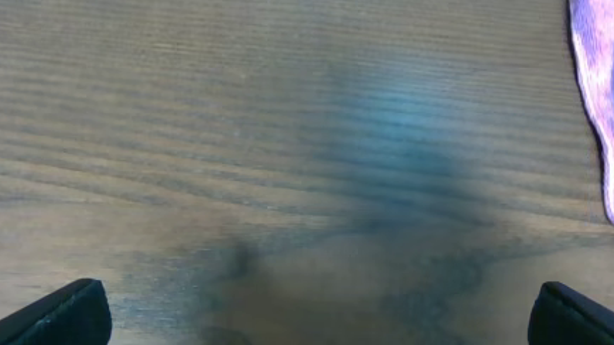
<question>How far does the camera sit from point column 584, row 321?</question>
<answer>8 cm</answer>
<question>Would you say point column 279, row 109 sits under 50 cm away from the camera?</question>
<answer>Yes</answer>
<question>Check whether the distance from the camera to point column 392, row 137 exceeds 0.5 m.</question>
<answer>No</answer>
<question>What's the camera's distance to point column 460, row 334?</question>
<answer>17 cm</answer>
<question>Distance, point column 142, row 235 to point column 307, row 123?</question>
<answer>8 cm</answer>
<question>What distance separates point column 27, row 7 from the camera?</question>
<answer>23 cm</answer>
